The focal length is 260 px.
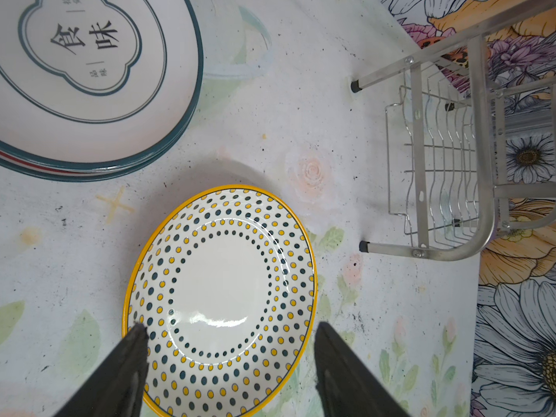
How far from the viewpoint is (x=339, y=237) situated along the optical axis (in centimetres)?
39.6

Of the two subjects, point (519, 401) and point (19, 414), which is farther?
point (519, 401)

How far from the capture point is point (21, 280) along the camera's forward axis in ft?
0.549

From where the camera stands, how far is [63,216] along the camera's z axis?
0.183m

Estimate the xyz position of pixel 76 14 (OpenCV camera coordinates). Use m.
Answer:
(-0.144, -0.130, 0.157)

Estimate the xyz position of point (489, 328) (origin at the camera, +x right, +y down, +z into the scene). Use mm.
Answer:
(486, 260, 734)

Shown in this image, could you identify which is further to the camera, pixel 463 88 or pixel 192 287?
pixel 463 88

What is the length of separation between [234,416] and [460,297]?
57.1cm

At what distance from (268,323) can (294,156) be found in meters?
0.191

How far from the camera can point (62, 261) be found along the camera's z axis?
0.184m

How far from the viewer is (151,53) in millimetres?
191

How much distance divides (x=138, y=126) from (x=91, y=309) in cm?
14.6

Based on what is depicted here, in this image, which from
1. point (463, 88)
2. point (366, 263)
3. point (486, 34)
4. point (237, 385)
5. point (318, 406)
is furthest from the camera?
point (463, 88)

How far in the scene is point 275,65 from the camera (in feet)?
1.049

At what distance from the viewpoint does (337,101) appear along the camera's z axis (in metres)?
0.394

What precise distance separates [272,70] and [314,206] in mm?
171

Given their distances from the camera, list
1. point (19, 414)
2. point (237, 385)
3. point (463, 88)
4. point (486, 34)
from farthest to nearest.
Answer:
point (463, 88), point (486, 34), point (237, 385), point (19, 414)

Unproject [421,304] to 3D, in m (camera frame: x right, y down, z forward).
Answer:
(0.251, 0.159, 0.537)

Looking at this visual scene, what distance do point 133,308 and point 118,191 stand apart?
9.3 cm

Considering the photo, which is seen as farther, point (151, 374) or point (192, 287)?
point (192, 287)

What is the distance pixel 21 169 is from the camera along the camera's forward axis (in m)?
0.143

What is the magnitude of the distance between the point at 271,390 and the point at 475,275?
0.614 meters

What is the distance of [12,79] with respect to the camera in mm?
136
